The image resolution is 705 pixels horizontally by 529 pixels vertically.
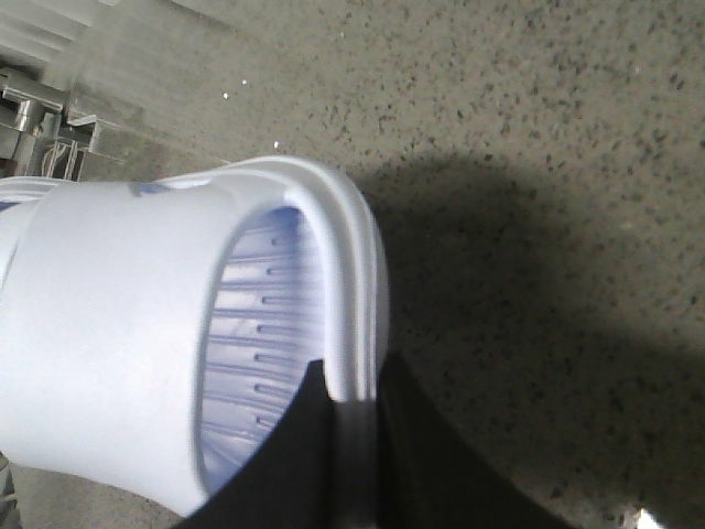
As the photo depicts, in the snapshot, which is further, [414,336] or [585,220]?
[414,336]

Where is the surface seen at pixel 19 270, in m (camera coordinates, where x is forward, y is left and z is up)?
(0.150, 0.093, -0.005)

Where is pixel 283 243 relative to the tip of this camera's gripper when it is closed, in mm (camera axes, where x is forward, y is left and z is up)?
(26, 20, 34)

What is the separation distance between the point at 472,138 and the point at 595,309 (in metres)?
0.076

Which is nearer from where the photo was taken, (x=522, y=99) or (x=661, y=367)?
(x=661, y=367)

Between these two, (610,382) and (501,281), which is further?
(501,281)

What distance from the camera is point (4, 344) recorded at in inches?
5.60

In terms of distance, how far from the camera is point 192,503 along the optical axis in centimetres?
12.4

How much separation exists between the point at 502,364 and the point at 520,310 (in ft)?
0.055

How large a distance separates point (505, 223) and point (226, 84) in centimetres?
27.8

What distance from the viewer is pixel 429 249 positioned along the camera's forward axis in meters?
0.193

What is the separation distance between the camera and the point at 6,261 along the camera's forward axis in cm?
15.3

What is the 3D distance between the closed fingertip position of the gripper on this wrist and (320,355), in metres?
0.026

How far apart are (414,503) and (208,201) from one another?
0.097m

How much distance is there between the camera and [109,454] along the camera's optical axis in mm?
131

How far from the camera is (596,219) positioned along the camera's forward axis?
0.148m

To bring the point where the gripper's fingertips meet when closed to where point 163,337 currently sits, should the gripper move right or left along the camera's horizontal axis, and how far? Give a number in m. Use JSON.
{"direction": "left", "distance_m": 0.046}

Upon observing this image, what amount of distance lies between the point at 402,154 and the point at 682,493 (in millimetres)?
145

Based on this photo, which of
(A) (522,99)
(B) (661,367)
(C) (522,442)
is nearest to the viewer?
(B) (661,367)

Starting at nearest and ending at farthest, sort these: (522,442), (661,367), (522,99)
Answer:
(661,367)
(522,442)
(522,99)

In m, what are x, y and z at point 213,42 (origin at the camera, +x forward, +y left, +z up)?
(0.429, 0.114, 0.166)

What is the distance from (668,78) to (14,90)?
0.981m

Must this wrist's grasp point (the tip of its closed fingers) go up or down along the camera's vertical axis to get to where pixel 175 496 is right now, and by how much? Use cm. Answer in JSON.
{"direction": "down", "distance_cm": 2.4}

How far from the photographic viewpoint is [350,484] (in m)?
0.092

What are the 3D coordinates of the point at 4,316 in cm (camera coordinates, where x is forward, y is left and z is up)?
(14.5, 9.4, -1.7)

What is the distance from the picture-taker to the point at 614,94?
154mm

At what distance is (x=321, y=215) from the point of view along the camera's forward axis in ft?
0.373
